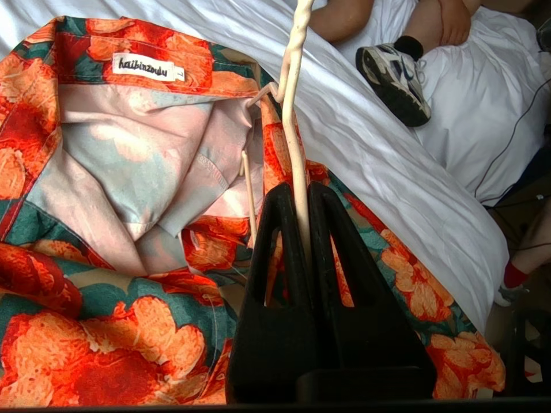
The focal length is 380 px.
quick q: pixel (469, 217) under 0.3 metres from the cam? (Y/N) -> N
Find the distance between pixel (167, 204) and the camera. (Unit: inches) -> 10
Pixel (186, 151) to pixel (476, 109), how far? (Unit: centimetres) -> 104
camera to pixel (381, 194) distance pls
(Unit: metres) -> 0.46
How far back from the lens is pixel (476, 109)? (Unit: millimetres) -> 1062
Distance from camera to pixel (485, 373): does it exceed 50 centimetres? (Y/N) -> N
